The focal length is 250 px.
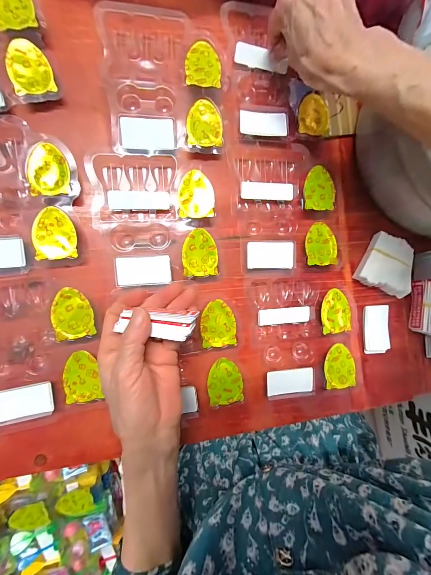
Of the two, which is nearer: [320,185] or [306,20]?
[306,20]

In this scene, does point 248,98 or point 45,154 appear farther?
point 248,98

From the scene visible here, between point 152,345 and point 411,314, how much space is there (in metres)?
0.33

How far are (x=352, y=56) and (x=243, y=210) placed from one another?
0.16m

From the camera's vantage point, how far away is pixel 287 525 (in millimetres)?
206

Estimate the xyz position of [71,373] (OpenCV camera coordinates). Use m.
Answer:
(-0.145, 0.087, 0.256)

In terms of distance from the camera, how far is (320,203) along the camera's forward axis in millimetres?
303

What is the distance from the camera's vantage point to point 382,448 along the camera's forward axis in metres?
0.73

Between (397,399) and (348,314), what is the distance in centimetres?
14.4

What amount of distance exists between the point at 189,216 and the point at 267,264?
0.10 metres

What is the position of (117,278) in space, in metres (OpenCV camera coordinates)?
(-0.105, -0.010, 0.271)

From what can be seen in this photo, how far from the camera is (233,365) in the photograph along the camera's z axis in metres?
0.28

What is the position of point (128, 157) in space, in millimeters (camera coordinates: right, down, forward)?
(-98, -146, 284)

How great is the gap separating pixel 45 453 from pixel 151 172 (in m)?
0.32

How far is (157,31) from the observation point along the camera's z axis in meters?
0.29

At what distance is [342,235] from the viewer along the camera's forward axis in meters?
0.33

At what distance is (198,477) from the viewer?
1.094ft

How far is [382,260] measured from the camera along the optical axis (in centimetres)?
30.8

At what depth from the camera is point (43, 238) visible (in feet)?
0.83

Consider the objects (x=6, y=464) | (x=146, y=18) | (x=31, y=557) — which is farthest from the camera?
(x=31, y=557)

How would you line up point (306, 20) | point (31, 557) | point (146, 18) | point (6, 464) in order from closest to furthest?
point (306, 20) → point (6, 464) → point (146, 18) → point (31, 557)

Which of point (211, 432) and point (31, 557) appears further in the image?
point (31, 557)

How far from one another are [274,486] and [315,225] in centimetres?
27.3
